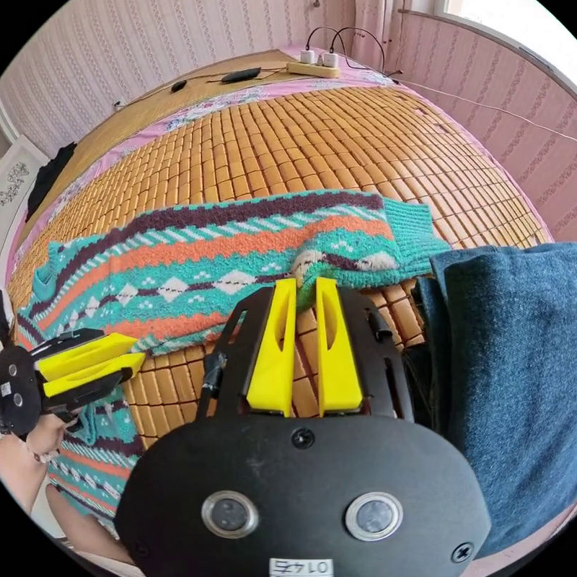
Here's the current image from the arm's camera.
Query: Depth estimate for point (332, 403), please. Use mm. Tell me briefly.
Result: The camera is separated from point (332, 403) by 59 millimeters.
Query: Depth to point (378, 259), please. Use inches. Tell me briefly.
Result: The z-distance from the camera to point (378, 259) is 6.6 inches.
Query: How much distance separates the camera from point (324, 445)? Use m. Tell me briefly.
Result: Relative to the camera, point (324, 445) sits at a depth of 0.043 meters.
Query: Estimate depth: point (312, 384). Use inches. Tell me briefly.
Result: The camera is separated from point (312, 384) by 6.2 inches.
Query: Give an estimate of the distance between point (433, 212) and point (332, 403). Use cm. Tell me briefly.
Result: The distance separating point (433, 212) and point (332, 403) is roughly 25.1 centimeters.
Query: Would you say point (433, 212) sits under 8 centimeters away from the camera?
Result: Nope.
